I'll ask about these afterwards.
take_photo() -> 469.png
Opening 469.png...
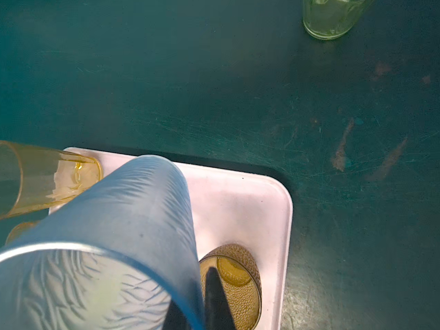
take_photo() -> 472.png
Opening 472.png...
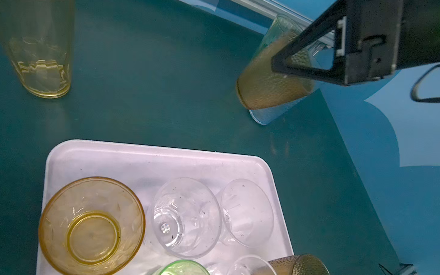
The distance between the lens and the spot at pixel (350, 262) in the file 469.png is 0.288 meters.
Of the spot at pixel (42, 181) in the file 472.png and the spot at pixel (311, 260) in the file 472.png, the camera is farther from the spot at pixel (311, 260) in the file 472.png.
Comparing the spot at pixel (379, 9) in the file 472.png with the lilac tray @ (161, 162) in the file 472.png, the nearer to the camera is the spot at pixel (379, 9) in the file 472.png.
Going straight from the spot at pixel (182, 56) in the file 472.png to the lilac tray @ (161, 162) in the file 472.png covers 0.240 meters.
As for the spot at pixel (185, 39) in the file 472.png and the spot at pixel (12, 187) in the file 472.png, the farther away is the spot at pixel (185, 39) in the file 472.png.
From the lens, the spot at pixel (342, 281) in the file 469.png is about 0.290 meters away.
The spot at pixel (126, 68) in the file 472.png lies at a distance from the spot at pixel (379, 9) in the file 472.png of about 0.329 meters.
